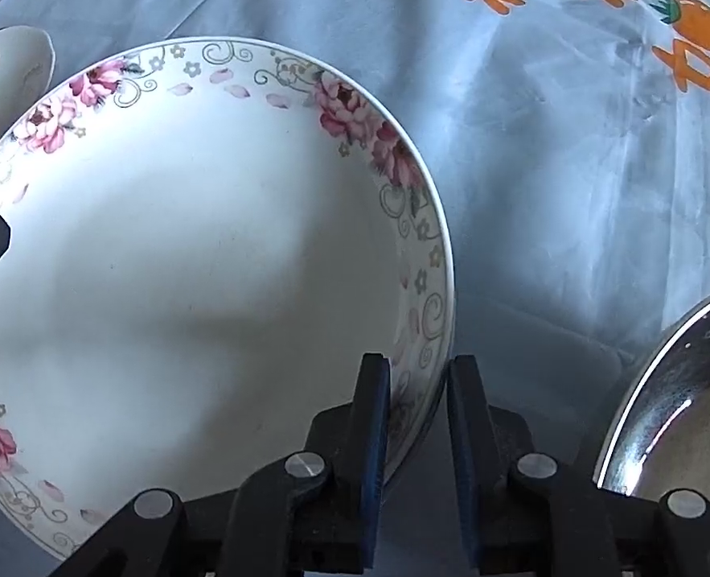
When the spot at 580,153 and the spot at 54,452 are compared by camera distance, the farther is the spot at 580,153.
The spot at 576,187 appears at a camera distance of 17.7 cm.
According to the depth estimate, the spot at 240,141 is 17.1 cm from the camera.
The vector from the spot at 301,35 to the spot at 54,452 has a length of 21.5 cm.
